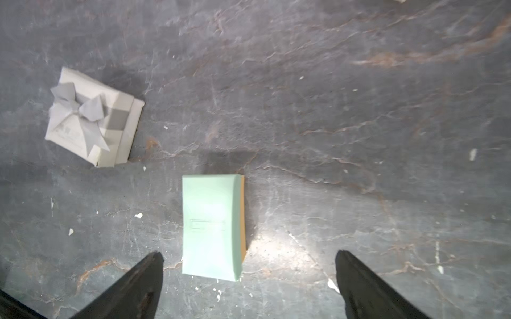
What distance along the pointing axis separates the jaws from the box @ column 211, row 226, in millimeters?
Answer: About 49 millimeters, forward only.
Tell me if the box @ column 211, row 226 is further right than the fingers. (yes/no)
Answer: no
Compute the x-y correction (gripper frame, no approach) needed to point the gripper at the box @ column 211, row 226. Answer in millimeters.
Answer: Shift 34 millimeters to the left and 27 millimeters down.
